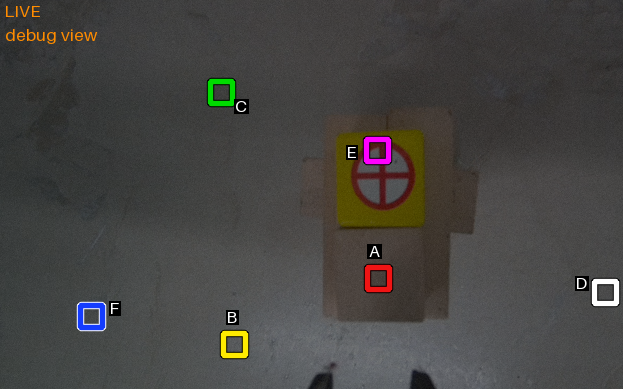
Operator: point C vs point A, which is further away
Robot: Point C.
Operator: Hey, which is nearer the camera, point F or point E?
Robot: Point E.
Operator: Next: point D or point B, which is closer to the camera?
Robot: Point D.
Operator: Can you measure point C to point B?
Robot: 17.1 centimetres.
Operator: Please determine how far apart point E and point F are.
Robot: 29.6 centimetres.
